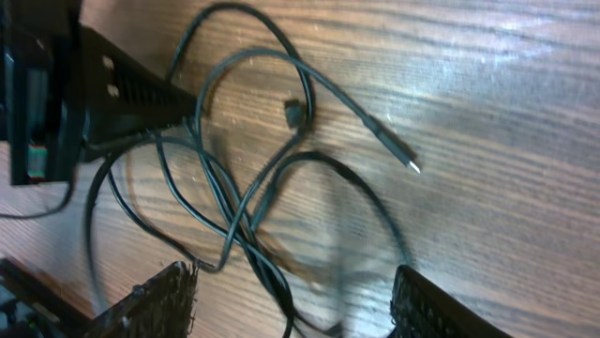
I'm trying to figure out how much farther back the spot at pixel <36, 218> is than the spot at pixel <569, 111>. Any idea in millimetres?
Roughly 231 mm.
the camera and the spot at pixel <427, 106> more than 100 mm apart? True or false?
True.
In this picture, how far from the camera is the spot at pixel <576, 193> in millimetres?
Roughly 138 mm.
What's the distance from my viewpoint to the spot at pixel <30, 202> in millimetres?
Roughly 365 mm.
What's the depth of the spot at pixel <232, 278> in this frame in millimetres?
Roughly 239 mm.
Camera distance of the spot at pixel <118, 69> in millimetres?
Roughly 181 mm.
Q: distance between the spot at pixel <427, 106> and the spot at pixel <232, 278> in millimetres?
Roughly 187 mm.
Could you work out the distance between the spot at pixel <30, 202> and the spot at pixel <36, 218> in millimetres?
Roughly 20 mm.
